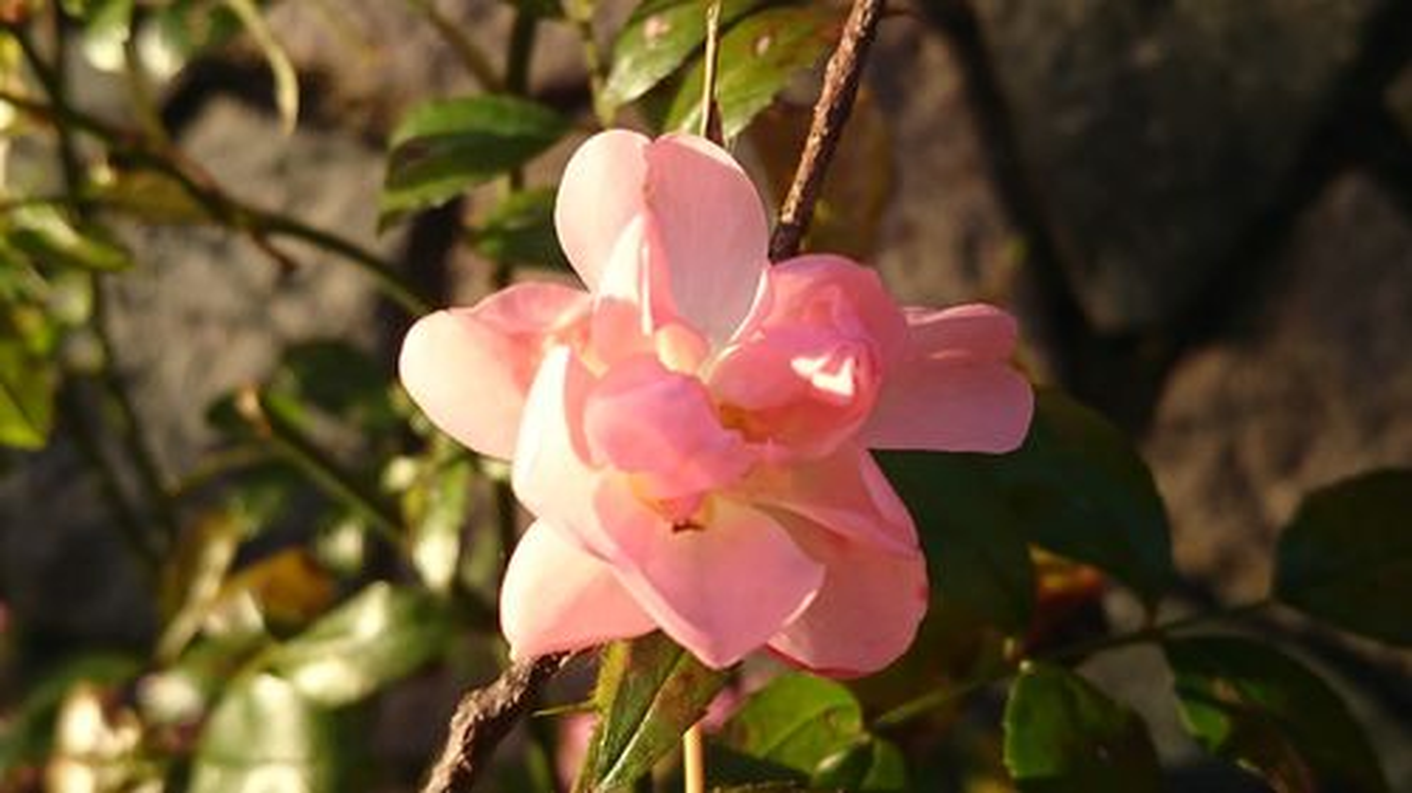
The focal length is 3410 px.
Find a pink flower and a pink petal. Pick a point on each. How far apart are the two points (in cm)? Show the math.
Pink flower: at (707, 419), depth ≈ 37.2 cm
Pink petal: at (713, 574), depth ≈ 37.5 cm
Offset in the image plane ≈ 1.7 cm
Depth offset = 37.5 - 37.2 = 0.3 cm
Total distance = √(offset in the image plane² + depth offset²) = √(1.7² + 0.3²) = 1.7 cm
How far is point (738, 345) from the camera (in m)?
0.384
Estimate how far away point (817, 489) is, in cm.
38.5
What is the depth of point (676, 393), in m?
0.371
